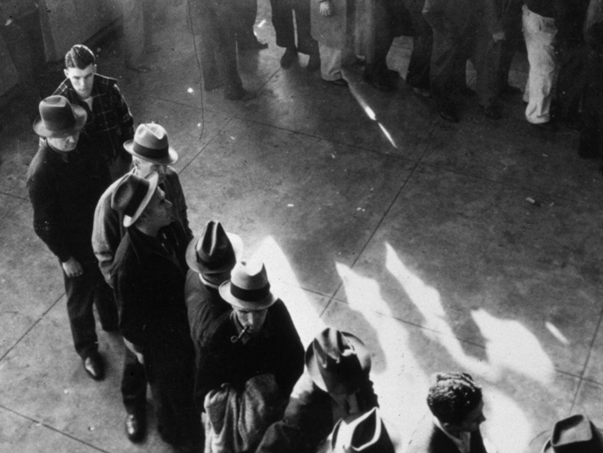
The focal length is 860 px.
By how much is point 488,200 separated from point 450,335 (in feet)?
5.87

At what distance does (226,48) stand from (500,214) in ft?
11.4

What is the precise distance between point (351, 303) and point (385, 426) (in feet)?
9.89

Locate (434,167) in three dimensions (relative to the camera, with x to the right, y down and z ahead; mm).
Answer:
(1286, -573, 8334)

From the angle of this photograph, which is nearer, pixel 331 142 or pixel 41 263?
pixel 41 263

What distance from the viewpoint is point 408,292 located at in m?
6.99

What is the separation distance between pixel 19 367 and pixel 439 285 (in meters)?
3.33

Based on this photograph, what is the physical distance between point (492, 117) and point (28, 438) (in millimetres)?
5519

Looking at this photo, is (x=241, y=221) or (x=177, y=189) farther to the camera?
(x=241, y=221)

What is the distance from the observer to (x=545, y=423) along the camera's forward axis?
5943 millimetres

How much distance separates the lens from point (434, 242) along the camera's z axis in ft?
24.5

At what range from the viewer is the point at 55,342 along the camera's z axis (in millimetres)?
6685

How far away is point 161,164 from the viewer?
18.6 ft

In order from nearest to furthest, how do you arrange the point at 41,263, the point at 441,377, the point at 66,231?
the point at 441,377 → the point at 66,231 → the point at 41,263

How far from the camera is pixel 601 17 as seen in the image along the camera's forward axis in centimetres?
738

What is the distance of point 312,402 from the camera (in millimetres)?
4056

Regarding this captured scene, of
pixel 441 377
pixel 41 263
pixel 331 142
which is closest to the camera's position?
pixel 441 377

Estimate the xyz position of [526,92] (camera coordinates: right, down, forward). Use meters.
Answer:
(2.37, -1.41, 9.07)

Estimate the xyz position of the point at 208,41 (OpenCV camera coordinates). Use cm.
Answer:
(-101, -201, 932)

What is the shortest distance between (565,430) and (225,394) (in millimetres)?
1630

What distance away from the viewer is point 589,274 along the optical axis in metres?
7.10

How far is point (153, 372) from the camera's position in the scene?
5390mm

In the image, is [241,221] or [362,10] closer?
[241,221]
